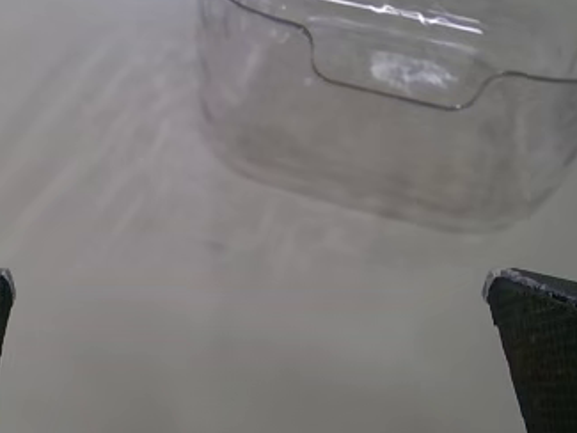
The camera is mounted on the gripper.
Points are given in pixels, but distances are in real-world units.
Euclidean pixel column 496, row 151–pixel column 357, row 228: 6.2 centimeters
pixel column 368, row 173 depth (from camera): 28.3 centimeters
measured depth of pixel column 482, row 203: 27.7 centimeters
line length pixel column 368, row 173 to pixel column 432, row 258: 4.5 centimeters
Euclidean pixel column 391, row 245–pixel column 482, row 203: 4.3 centimeters
